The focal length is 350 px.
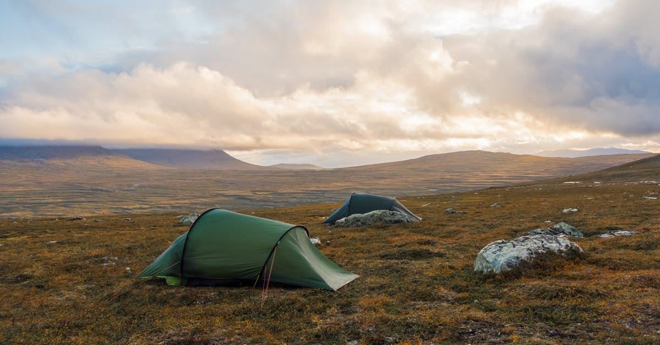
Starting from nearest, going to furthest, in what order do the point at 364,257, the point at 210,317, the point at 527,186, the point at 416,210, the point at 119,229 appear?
the point at 210,317, the point at 364,257, the point at 119,229, the point at 416,210, the point at 527,186

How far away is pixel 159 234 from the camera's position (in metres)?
28.0

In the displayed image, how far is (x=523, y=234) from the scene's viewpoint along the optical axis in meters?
20.1

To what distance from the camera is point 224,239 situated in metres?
13.5

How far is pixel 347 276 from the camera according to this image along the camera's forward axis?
1325 cm

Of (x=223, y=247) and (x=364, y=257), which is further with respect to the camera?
(x=364, y=257)

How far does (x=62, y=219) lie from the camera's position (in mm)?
50125

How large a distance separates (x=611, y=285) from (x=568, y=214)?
19024mm

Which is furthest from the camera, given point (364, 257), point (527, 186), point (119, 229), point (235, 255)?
point (527, 186)

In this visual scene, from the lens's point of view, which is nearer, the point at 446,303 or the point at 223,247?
the point at 446,303

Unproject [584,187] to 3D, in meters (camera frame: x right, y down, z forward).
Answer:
(40.18, 2.35, 54.69)

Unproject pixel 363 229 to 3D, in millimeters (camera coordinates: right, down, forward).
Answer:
(2492, 4242, 25922)

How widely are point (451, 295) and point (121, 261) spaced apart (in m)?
16.3

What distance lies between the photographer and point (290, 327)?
903cm

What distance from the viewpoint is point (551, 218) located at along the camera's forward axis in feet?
83.7

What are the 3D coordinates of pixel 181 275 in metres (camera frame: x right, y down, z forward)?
(-5.70, 3.94, 13.27)

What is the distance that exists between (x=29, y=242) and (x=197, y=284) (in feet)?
69.4

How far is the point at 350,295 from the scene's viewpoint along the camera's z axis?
445 inches

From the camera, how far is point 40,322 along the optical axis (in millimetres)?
9938

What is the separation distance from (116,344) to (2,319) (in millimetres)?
4848

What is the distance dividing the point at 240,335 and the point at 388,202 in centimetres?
2263

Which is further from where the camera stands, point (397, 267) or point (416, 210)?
point (416, 210)

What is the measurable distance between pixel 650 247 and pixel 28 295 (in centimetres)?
2447
